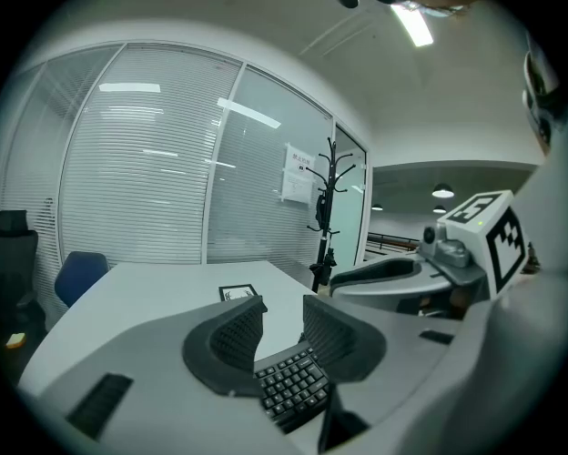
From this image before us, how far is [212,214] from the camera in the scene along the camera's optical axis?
2.665 ft

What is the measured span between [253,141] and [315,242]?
41.16 inches

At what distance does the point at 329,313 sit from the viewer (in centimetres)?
7.3

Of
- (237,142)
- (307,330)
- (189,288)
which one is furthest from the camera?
(237,142)

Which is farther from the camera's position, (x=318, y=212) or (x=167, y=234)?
(x=318, y=212)

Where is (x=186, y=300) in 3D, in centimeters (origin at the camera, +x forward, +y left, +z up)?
(41.2, 36.5, -27.6)

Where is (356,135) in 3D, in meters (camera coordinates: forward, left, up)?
(1.581, -1.022, 1.300)

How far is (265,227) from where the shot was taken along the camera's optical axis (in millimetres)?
1026

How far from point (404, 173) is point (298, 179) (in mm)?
4299

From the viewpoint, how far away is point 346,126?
1.446m

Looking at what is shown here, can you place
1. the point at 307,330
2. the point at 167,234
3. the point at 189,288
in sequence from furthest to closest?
the point at 167,234, the point at 189,288, the point at 307,330

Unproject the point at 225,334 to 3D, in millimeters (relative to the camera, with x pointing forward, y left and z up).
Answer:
(65, 34, -63)

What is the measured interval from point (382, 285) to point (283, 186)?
103.7cm

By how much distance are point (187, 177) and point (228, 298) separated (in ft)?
2.323

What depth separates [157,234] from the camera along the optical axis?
24.84 inches

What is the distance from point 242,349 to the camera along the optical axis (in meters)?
0.077

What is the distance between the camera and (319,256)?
100.2cm

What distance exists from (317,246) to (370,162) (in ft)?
5.506

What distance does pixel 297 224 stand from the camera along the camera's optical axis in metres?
1.187

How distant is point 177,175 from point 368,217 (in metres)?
2.238

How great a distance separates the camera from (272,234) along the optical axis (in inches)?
42.06

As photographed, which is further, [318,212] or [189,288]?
[318,212]

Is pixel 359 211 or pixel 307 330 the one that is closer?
pixel 307 330
